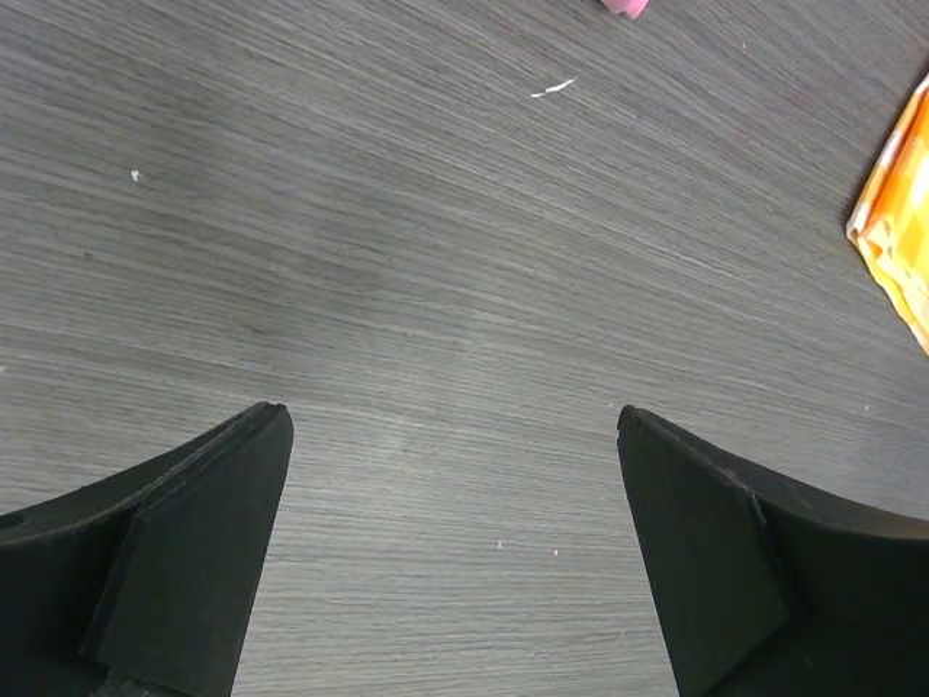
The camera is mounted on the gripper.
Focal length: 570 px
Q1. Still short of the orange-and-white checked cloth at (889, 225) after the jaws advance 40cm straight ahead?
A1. no

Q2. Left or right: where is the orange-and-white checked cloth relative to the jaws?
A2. right

